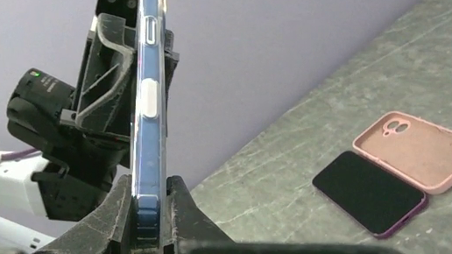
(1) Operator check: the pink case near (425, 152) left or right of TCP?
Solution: right
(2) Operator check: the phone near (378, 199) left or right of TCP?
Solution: right
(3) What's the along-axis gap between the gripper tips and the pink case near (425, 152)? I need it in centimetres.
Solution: 18.9 centimeters
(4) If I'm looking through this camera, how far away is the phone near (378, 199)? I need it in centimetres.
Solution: 43.7 centimeters
